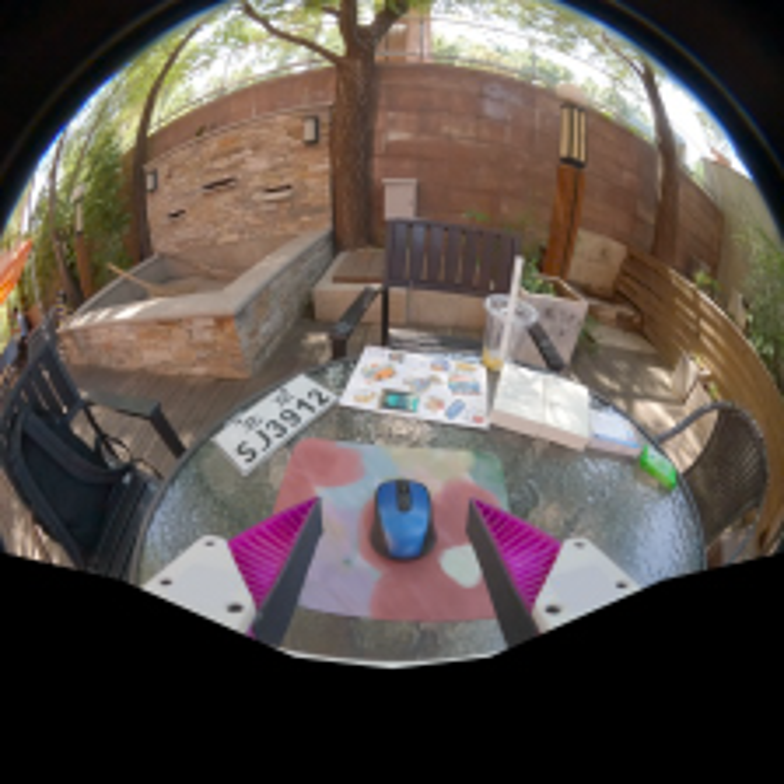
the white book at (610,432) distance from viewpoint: 37.0 centimetres
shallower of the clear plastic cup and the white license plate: the white license plate
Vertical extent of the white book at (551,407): 2.8 centimetres
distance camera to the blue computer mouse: 26.0 centimetres
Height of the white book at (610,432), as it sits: 2.0 centimetres
